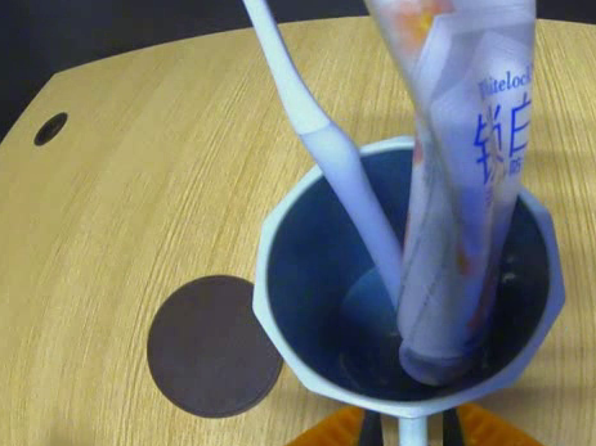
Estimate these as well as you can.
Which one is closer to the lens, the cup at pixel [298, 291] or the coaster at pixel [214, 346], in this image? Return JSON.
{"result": "cup"}
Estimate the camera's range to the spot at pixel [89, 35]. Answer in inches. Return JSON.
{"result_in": 17.7}
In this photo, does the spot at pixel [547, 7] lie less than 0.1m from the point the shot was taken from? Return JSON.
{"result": false}
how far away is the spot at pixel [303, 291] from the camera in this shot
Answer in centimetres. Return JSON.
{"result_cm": 13.7}
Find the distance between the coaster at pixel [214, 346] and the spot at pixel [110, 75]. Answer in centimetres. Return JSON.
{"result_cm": 39.4}
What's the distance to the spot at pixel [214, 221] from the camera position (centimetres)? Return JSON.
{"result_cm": 25.5}
